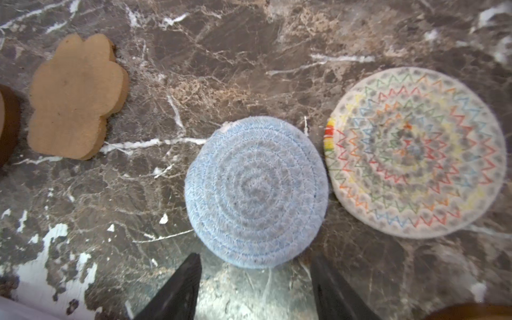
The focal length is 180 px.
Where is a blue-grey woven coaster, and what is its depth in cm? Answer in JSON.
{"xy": [256, 189], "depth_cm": 13.5}
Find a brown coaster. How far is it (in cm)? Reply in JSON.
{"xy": [79, 89], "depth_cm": 17.8}
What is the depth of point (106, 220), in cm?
16.1
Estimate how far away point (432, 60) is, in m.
0.129
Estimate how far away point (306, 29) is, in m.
0.149
